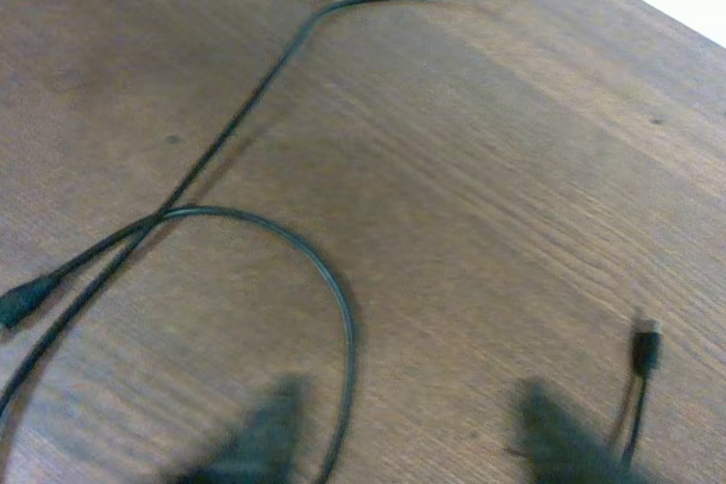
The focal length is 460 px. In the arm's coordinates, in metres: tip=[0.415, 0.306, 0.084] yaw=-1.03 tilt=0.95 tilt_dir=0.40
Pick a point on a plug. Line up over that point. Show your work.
Plug: pixel (645, 347)
Where the gripper would land: (371, 436)
Offset right in the picture: about 0.125 m
Offset up in the picture: about 0.041 m
Picture right, in the arm's axes = (cos(yaw), sin(yaw)) = (cos(-1.03), sin(-1.03)) = (0.515, -0.857)
Picture up, in the arm's axes = (-sin(yaw), cos(yaw)) = (0.857, 0.515)
Move = offset right * picture right + offset up * picture up = 0.125 * (0.515, -0.857) + 0.041 * (0.857, 0.515) = (0.100, -0.086) m
Target = tip + move = (0.415, 0.306) + (0.100, -0.086) = (0.515, 0.220) m
Length of the move = sqrt(0.100^2 + (-0.086)^2) = 0.132 m
Lined up already (within 0.02 m)? 0.132 >= 0.02, so no
